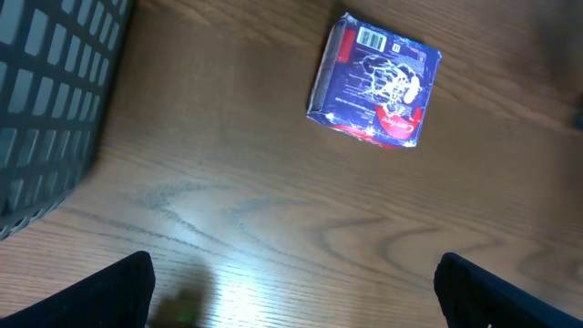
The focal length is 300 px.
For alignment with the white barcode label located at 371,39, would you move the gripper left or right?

Right.

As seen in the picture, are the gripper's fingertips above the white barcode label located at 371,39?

No.

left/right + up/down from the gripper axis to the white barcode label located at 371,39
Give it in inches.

Right: 3.4 inches; up: 2.1 inches.

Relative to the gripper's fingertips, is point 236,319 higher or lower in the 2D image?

Lower.

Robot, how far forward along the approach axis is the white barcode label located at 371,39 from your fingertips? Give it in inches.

11.2 inches.

